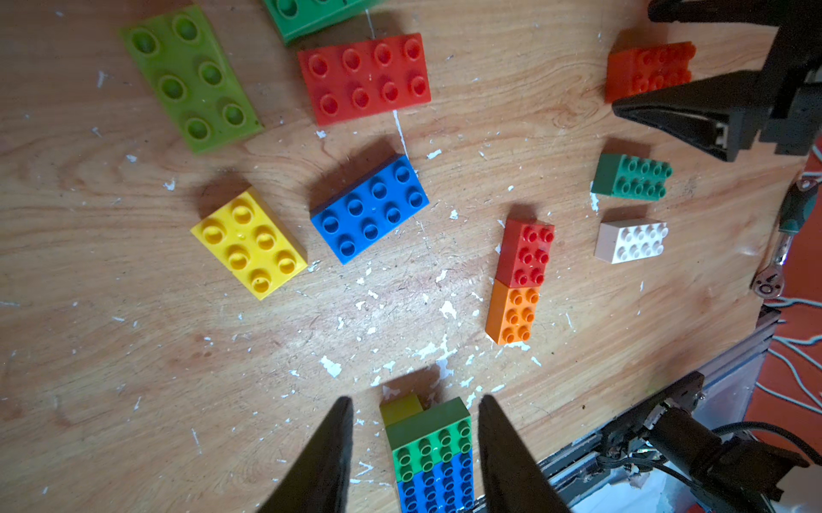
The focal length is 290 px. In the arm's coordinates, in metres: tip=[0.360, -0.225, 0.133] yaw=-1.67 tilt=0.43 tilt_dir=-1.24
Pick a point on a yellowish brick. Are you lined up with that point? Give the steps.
Yellowish brick: at (400, 408)
Going straight down, the gripper lands at: (351, 281)
Error right in the picture ≈ 0.030 m
Error up in the picture ≈ -0.107 m
Picture right, in the arm's axes = (cos(yaw), sin(yaw)) = (cos(-1.67), sin(-1.67)) = (-0.099, -0.995)
Picture up, in the arm's axes = (-sin(yaw), cos(yaw)) = (0.995, -0.099)
Move = error right × picture right + error up × picture up = 0.030 × (-0.099, -0.995) + (-0.107) × (0.995, -0.099) = (-0.109, -0.019) m
Goal = tip + move = (0.360, -0.225) + (-0.109, -0.019) = (0.251, -0.244) m
Distance to move = √((-0.109)² + (-0.019)²) = 0.111 m
Lined up (within 0.02 m)? 0.111 ≥ 0.02, so no
